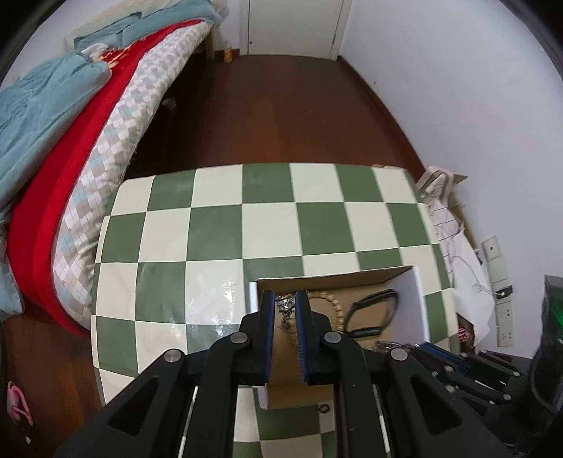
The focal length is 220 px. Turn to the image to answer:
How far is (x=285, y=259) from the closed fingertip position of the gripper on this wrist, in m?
0.145

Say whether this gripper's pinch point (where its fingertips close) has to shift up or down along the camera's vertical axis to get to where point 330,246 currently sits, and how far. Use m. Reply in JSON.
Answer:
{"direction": "up", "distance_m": 0.025}

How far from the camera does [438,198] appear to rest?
0.674 metres

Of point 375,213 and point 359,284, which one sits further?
point 375,213

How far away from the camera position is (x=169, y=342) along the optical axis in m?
0.218

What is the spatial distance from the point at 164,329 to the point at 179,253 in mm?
102

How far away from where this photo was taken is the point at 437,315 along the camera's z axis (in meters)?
0.261

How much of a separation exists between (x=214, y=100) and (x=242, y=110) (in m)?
0.238

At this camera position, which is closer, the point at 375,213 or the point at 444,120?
the point at 375,213

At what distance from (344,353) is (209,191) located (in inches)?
11.59

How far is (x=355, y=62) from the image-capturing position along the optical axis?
1313 mm

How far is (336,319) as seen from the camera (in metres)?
0.249

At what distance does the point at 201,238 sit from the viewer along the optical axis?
0.275 m

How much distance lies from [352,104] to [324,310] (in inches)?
56.54

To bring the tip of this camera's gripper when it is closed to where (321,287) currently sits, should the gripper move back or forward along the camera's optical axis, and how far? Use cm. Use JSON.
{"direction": "forward", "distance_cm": 11.0}

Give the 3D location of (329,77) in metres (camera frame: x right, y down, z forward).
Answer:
(0.377, -1.306, 1.363)

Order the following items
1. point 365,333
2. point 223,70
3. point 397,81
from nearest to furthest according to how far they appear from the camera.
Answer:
1. point 365,333
2. point 397,81
3. point 223,70

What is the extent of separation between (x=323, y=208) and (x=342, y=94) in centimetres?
140.1

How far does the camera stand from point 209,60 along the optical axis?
139.0 centimetres

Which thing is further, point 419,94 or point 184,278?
point 419,94

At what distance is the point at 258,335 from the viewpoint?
81 mm

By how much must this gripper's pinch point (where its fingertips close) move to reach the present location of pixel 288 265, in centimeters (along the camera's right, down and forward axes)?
(0.6, -0.1, 14.2)

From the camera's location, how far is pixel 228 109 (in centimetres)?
105.6

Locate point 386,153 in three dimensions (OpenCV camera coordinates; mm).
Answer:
(578, -477, 1043)

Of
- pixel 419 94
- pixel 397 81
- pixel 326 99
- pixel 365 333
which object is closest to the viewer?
pixel 365 333

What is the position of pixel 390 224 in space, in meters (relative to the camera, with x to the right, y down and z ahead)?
(0.169, -0.022, 0.313)

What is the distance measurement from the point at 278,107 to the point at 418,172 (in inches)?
34.22
